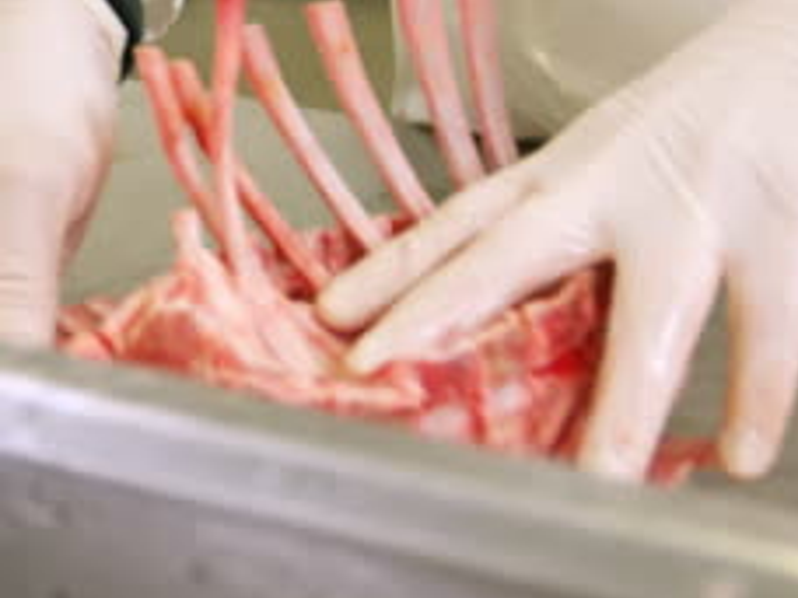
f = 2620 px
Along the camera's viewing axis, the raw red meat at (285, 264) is 866 mm out.
